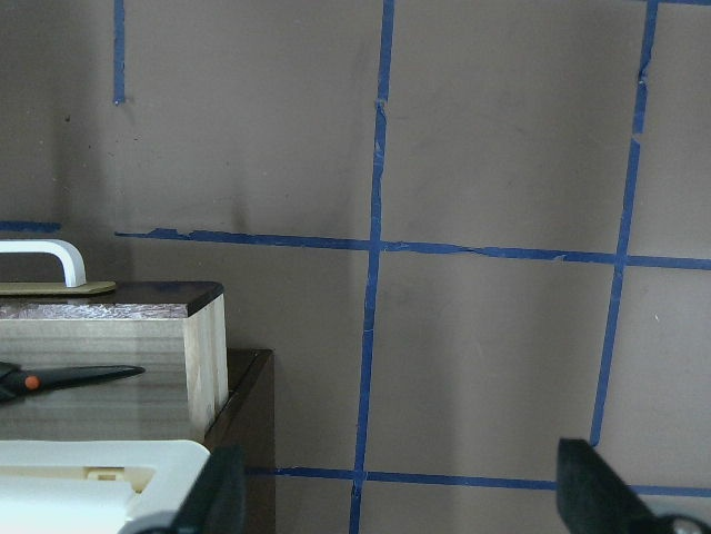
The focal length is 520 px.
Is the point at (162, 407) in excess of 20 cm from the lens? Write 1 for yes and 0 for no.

1

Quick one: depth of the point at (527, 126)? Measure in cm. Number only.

47.9

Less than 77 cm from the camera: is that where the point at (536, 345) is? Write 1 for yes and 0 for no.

1

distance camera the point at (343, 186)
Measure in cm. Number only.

48.9

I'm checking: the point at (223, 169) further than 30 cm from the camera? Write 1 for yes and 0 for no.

1

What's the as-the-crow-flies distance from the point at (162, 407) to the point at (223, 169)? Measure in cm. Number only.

23.5

